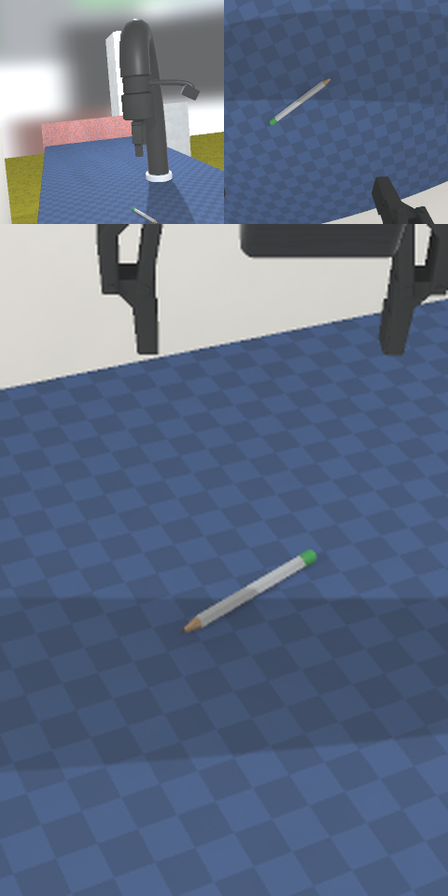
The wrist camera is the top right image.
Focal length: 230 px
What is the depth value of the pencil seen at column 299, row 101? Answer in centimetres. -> about 29.3 cm
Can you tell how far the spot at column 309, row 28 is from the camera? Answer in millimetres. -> about 263 mm
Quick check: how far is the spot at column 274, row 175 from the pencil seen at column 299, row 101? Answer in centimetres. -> about 13.8 cm
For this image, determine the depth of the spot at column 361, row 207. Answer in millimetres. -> about 406 mm
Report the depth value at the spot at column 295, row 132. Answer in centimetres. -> about 32.1 cm
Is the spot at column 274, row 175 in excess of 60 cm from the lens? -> no
